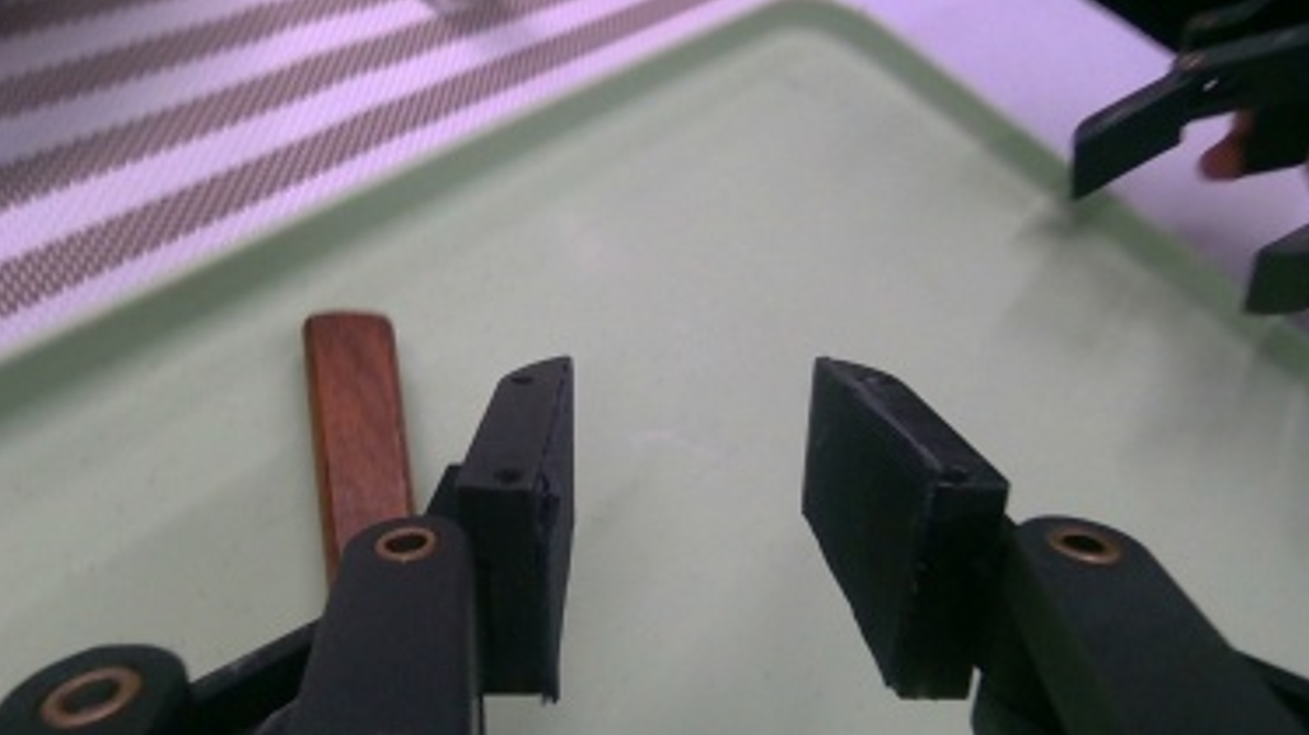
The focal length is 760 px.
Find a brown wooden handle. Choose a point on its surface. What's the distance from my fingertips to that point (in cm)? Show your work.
Where the fingertips would meet: at (684, 427), depth ≈ 11.2 cm
Brown wooden handle: at (351, 428), depth ≈ 13.2 cm
Forward = object depth − fingertip depth = 13.2 − 11.2 = 2.0 cm
Right of the fingertips ≈ -5.6 cm
Down from the fingertips ≈ 0.1 cm
Total distance = √(forward² + right² + down²) = √(2.0² + (-5.6)² + 0.1²) = 5.9 cm
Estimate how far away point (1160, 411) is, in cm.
22.9
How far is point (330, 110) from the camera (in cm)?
19.0
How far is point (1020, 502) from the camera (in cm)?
19.0
